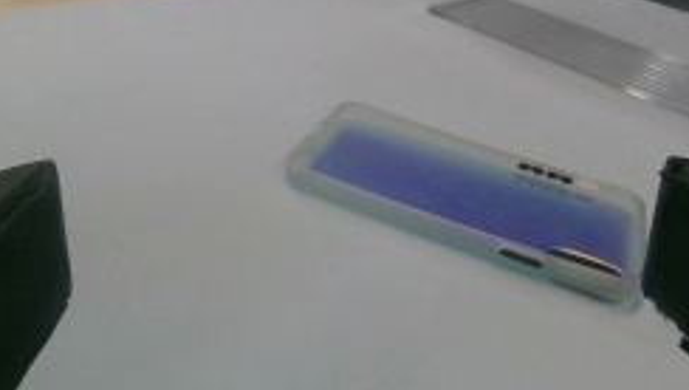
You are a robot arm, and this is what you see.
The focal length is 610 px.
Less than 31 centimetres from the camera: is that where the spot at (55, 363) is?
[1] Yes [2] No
[1] Yes
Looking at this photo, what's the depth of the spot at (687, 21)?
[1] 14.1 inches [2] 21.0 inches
[1] 14.1 inches
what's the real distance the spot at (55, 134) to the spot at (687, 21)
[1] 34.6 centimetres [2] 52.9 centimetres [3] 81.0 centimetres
[1] 34.6 centimetres
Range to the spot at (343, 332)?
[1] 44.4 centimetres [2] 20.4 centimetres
[2] 20.4 centimetres
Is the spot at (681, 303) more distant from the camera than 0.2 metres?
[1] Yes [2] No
[2] No
